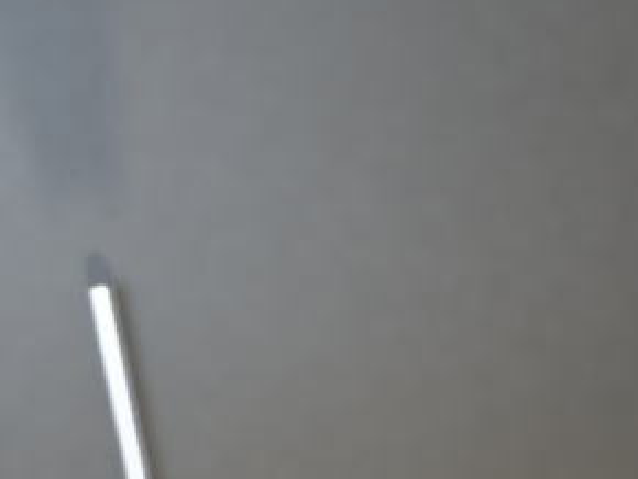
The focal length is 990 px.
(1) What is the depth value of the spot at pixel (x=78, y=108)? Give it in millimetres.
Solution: About 121 millimetres.
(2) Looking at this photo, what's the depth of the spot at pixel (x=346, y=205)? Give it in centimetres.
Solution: About 12.4 centimetres.
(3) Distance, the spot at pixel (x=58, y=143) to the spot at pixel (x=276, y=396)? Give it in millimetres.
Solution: About 42 millimetres.
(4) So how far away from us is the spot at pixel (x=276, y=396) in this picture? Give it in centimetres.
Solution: About 12.6 centimetres.
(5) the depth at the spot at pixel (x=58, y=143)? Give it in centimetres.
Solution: About 12.1 centimetres.
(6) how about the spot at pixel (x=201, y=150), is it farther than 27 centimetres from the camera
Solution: No.
